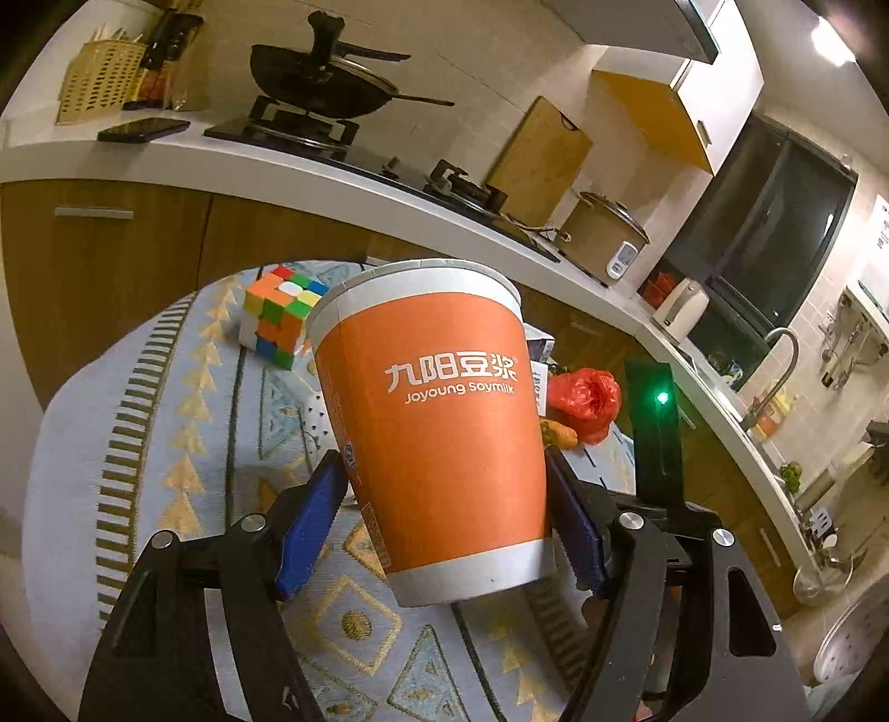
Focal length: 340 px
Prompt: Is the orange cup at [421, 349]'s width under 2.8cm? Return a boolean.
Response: False

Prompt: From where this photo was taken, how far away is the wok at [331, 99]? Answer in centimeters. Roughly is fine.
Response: 43cm.

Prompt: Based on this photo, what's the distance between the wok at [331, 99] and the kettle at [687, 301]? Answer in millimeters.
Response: 1245mm.

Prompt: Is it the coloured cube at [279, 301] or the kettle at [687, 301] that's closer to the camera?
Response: The coloured cube.

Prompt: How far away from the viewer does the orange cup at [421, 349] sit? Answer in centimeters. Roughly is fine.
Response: 10cm.

